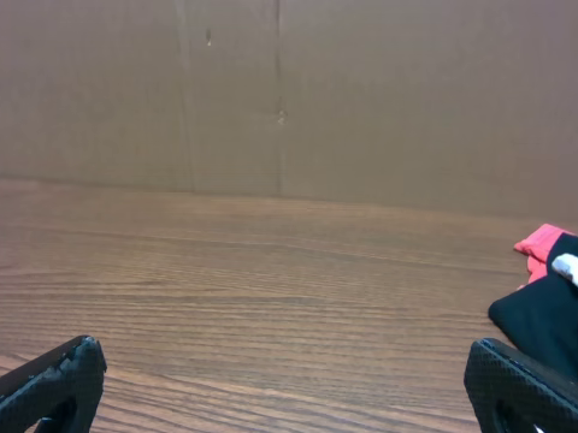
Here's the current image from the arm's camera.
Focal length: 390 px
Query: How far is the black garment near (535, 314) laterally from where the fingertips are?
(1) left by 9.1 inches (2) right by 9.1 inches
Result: (2) right by 9.1 inches
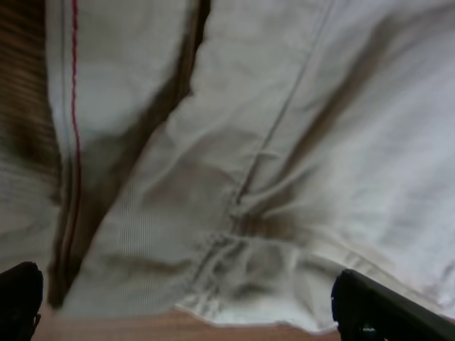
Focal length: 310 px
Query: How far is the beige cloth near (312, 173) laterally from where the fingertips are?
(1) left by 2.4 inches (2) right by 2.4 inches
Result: (2) right by 2.4 inches
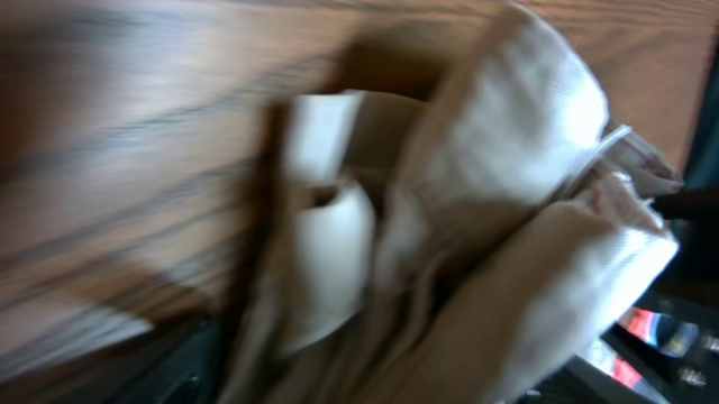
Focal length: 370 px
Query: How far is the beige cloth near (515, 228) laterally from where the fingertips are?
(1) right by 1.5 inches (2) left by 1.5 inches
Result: (1) right by 1.5 inches
